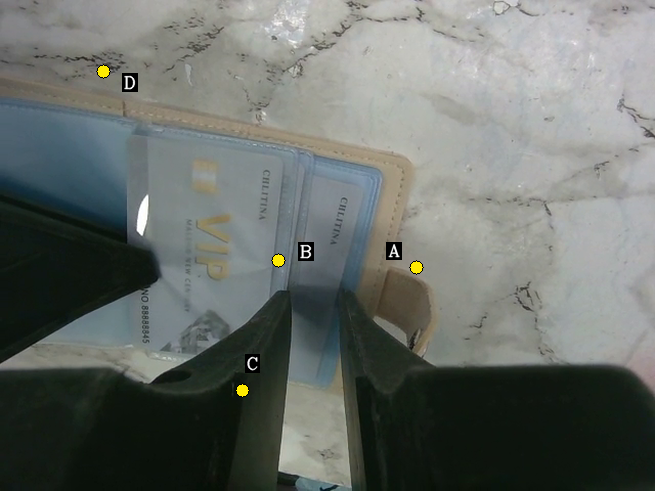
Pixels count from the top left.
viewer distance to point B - 5.8 in.
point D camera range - 5.3 in.
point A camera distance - 6.1 in.
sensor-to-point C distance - 2.7 in.
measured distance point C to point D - 4.9 in.
